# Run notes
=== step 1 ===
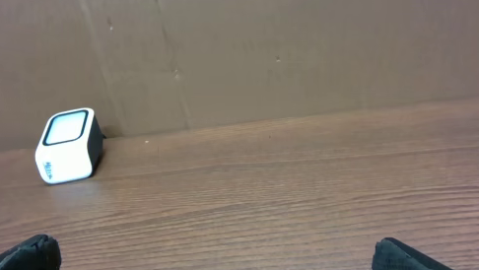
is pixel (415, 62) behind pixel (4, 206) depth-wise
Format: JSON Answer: {"answer": true}
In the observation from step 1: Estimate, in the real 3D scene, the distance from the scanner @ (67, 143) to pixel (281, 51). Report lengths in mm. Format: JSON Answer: {"answer_mm": 402}
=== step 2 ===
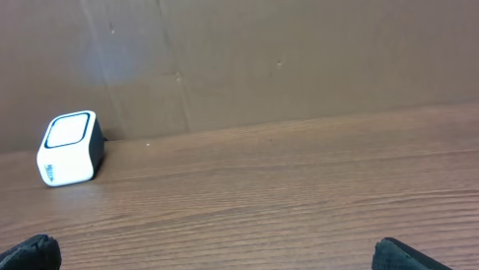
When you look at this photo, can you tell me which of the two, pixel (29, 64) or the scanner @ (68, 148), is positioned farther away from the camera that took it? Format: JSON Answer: {"answer": "pixel (29, 64)"}
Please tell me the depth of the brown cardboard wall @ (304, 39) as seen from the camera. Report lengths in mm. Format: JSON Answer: {"answer_mm": 567}
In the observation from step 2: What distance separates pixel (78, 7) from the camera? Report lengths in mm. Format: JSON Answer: {"answer_mm": 569}
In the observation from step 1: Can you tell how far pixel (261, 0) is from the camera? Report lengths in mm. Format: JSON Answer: {"answer_mm": 544}
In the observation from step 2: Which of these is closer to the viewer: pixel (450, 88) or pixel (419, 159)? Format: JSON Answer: {"answer": "pixel (419, 159)"}
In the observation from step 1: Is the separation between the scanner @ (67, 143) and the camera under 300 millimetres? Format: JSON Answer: {"answer": false}
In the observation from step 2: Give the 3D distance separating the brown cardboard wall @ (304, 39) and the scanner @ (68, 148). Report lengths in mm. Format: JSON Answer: {"answer_mm": 443}
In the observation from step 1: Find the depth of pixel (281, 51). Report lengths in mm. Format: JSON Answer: {"answer_mm": 579}
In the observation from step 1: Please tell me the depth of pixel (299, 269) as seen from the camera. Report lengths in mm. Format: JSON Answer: {"answer_mm": 308}
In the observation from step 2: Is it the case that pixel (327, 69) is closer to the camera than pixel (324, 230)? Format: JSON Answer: {"answer": false}
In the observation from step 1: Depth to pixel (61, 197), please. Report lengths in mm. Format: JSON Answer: {"answer_mm": 487}
